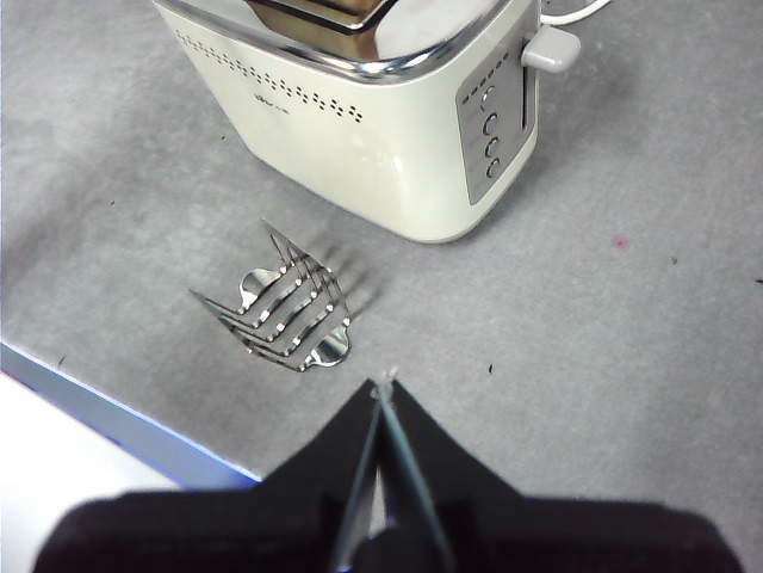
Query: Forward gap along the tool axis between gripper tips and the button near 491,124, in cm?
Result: Around 23.0 centimetres forward.
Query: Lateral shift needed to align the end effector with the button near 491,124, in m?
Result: It's 0.063 metres to the right.
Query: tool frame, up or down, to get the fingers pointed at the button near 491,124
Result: In the tool frame, the vertical direction toward the button near 491,124 is up.
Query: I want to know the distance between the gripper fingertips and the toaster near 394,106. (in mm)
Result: Approximately 191 millimetres.
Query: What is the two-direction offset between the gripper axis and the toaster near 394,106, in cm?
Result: It's 0.2 centimetres to the right and 5.7 centimetres up.
